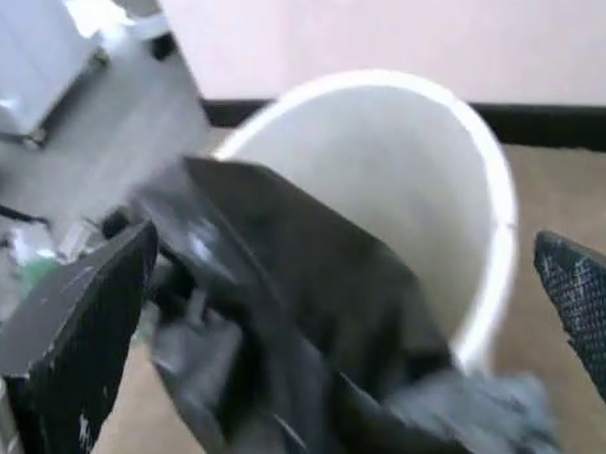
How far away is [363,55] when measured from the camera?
2.143ft

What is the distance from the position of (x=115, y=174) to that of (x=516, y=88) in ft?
2.734

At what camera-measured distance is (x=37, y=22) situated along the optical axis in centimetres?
111.6

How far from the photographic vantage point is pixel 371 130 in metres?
0.380

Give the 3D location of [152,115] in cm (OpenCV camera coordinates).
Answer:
(-38.2, -21.2, 106.5)

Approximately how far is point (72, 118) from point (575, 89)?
1.236 m

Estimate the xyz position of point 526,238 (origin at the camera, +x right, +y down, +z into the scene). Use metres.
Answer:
(0.279, 0.011, 0.532)

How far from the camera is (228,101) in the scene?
0.878m

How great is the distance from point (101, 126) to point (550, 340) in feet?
3.593

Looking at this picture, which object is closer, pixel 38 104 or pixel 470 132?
pixel 470 132

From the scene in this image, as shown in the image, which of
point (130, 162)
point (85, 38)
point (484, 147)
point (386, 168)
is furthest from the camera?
point (85, 38)

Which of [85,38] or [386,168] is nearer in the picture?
[386,168]

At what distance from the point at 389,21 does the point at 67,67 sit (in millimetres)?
1010

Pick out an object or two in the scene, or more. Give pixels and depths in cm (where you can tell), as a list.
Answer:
- bin (462, 145): 30.1 cm
- bag (299, 304)

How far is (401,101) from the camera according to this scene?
1.134ft

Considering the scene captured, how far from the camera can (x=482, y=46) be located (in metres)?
0.556

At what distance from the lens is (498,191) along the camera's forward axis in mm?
255

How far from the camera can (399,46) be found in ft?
2.018
